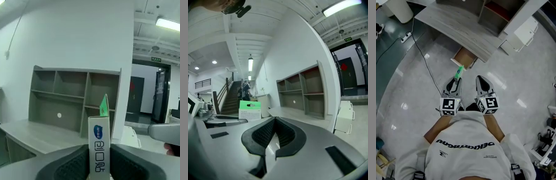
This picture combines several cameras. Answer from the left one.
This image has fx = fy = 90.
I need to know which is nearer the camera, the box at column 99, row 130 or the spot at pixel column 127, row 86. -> box at column 99, row 130
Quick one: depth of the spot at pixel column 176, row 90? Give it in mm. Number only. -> 2885
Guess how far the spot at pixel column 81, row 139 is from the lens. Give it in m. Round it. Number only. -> 0.66
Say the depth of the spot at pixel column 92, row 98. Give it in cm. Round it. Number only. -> 81
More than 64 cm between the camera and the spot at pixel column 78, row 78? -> Yes.
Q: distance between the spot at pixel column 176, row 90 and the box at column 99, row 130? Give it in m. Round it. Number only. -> 4.42
